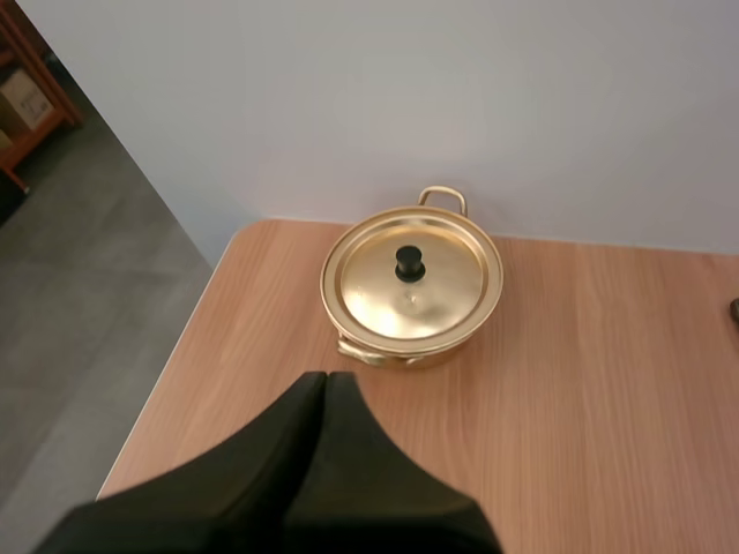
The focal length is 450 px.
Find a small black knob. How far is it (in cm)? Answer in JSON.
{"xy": [409, 270], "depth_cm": 40.0}
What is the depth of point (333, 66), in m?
0.402
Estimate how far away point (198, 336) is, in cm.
49.3
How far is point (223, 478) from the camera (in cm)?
6.4
